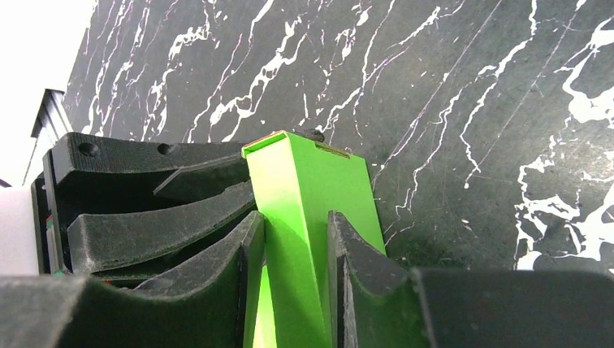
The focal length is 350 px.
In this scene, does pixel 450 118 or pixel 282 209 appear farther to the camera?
pixel 450 118

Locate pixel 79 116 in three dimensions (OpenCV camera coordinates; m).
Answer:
(-0.321, -0.081, 0.500)

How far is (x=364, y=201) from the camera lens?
19.3 centimetres

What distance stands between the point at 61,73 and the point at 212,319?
2.092 feet

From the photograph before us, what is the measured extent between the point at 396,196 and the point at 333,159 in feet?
0.154

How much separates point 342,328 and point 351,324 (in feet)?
0.078

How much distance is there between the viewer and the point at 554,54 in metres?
0.156

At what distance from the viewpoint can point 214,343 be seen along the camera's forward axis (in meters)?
0.072

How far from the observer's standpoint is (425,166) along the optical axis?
188mm

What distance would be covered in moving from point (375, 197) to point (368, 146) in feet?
0.102

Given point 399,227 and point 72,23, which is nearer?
point 399,227

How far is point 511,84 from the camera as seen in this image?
0.166 metres

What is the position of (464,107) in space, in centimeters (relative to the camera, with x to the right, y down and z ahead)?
(8.0, -3.4, 17.8)

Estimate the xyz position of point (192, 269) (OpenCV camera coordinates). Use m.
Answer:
(-0.027, 0.023, 0.084)

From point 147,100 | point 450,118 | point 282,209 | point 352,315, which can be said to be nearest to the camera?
point 352,315

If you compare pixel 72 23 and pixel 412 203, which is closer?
pixel 412 203

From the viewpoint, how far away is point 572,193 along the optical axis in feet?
0.483

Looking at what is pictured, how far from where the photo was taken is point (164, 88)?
361 mm

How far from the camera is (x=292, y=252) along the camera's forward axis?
139mm

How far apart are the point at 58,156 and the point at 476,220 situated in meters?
0.189

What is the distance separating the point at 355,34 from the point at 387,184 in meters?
0.098

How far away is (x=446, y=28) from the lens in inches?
7.38

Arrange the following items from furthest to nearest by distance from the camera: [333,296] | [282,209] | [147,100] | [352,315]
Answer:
[147,100], [282,209], [333,296], [352,315]
